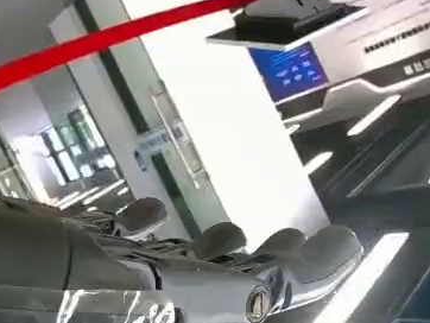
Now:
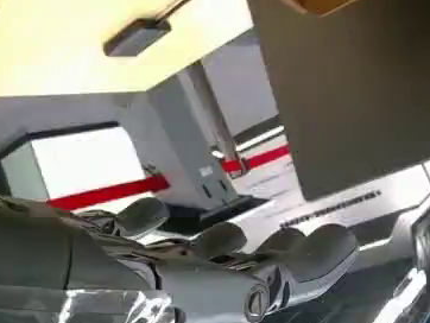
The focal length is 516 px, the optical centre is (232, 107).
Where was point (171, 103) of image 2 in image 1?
out of view
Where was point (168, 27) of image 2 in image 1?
out of view
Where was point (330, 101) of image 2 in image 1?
out of view
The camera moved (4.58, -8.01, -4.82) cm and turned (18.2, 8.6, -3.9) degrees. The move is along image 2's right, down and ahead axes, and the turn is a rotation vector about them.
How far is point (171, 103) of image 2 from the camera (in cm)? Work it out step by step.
In image 1: out of view, so can't triangulate
Estimated depth ~ 172.2 cm
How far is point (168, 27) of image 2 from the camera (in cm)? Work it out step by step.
In image 1: out of view, so can't triangulate
Estimated depth ~ 59.5 cm
